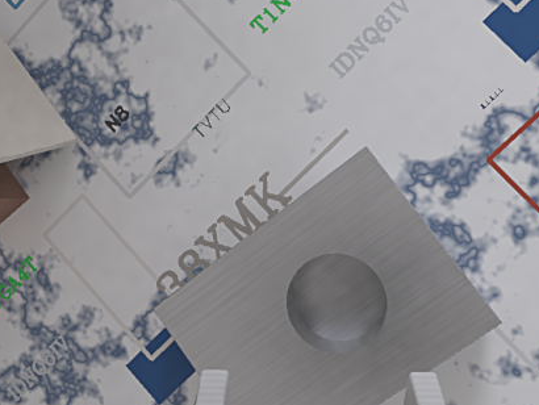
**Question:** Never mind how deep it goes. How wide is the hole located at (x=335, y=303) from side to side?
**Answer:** around 4.6 cm

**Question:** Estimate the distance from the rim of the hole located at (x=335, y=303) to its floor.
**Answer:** around 2.0 cm

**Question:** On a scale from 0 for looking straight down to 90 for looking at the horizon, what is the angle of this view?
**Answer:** around 11 deg

